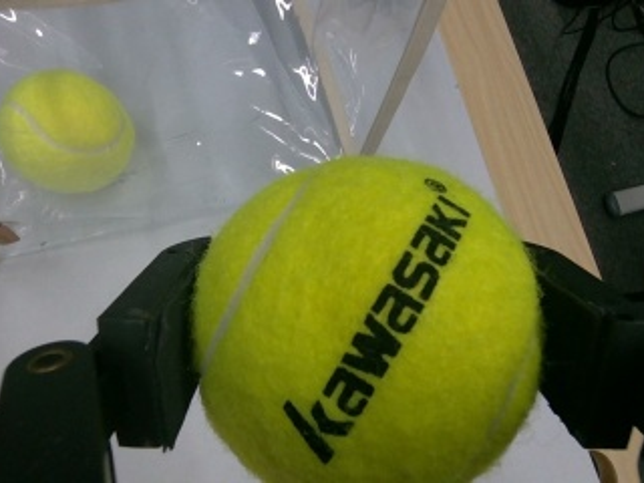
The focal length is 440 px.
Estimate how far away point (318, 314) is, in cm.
6.5
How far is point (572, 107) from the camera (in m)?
1.278
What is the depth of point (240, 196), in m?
0.302
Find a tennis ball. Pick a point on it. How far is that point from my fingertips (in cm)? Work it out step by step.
Where the fingertips would meet: at (353, 266), depth ≈ 11.2 cm
Tennis ball: at (369, 337), depth ≈ 6.3 cm
Ahead = object depth − fingertip depth = 6.3 − 11.2 = -4.9 cm
Right of the fingertips ≈ -0.2 cm
Down from the fingertips ≈ 0.7 cm
Straight-line distance = √(ahead² + right² + down²) = √((-4.9)² + (-0.2)² + 0.7²) = 5.0 cm
